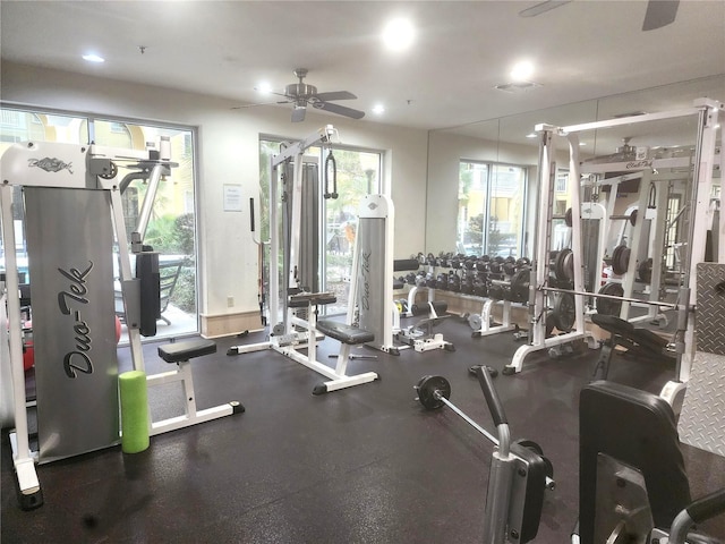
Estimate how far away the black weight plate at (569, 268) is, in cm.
431.2
